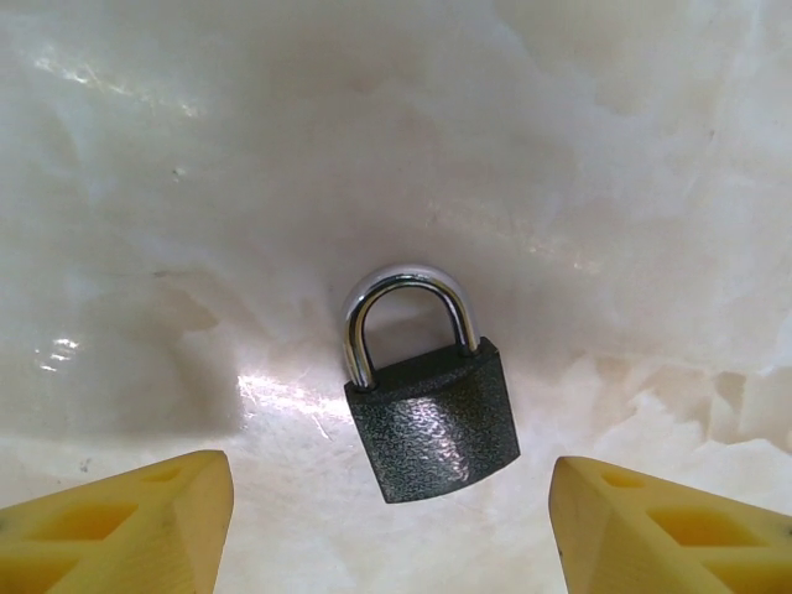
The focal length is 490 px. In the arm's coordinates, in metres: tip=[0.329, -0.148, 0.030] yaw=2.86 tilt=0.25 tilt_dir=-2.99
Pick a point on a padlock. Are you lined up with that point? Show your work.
Padlock: at (432, 420)
Spot straight below the gripper: (383, 454)
Error right in the picture: about 0.009 m
Error up in the picture: about 0.008 m
Picture right, in the arm's axes = (cos(yaw), sin(yaw)) = (cos(2.86), sin(2.86)) = (-0.961, 0.278)
Picture up, in the arm's axes = (-sin(yaw), cos(yaw)) = (-0.278, -0.961)
Move = error right * picture right + error up * picture up = 0.009 * (-0.961, 0.278) + 0.008 * (-0.278, -0.961) = (-0.011, -0.005) m
Goal = tip + move = (0.329, -0.148) + (-0.011, -0.005) = (0.318, -0.153) m
Length of the move = sqrt((-0.011)^2 + (-0.005)^2) = 0.012 m
Lined up (within 0.02 m)? 0.012 < 0.02, so yes
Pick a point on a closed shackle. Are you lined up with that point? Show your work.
Closed shackle: at (402, 288)
Spot straight below the gripper: (383, 454)
Error right in the picture: about 0.006 m
Error up in the picture: about 0.033 m
Picture right, in the arm's axes = (cos(yaw), sin(yaw)) = (cos(2.86), sin(2.86)) = (-0.961, 0.278)
Picture up, in the arm's axes = (-sin(yaw), cos(yaw)) = (-0.278, -0.961)
Move = error right * picture right + error up * picture up = 0.006 * (-0.961, 0.278) + 0.033 * (-0.278, -0.961) = (-0.015, -0.030) m
Goal = tip + move = (0.329, -0.148) + (-0.015, -0.030) = (0.314, -0.178) m
Length of the move = sqrt((-0.015)^2 + (-0.030)^2) = 0.034 m
Lined up (within 0.02 m)? 0.034 >= 0.02, so no
